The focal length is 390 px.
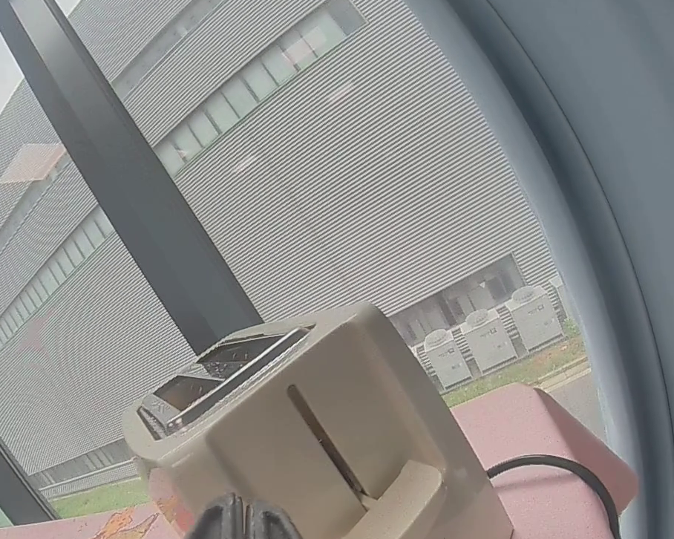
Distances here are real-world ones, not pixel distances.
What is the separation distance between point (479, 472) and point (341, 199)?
0.469 m

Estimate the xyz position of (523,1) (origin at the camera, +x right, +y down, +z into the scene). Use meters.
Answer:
(0.198, -0.267, 0.344)

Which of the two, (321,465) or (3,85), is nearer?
(321,465)

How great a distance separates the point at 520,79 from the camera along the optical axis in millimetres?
371

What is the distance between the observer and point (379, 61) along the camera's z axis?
521 mm

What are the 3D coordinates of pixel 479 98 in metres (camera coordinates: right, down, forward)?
(0.156, -0.181, 0.400)

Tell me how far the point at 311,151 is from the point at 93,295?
1.967 ft

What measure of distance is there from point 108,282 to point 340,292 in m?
0.515

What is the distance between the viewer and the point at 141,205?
0.611 meters

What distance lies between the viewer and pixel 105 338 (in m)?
0.805

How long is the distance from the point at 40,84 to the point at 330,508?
846 mm

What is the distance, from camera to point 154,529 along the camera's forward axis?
36.0 centimetres

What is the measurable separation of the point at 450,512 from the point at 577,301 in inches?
14.33

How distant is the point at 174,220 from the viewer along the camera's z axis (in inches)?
25.50

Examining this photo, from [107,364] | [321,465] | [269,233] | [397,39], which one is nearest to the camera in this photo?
[321,465]

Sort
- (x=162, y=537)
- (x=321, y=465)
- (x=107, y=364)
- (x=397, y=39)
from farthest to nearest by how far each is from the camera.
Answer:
(x=107, y=364), (x=397, y=39), (x=162, y=537), (x=321, y=465)

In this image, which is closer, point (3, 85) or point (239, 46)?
point (239, 46)

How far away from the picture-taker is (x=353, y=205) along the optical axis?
0.593 metres

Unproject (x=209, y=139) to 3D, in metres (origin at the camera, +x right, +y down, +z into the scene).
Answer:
(-0.201, -0.216, 0.599)

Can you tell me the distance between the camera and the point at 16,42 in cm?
56.4

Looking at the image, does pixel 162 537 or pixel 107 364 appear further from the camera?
pixel 107 364

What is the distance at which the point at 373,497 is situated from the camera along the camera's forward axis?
146 millimetres

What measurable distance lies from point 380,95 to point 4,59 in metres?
0.875
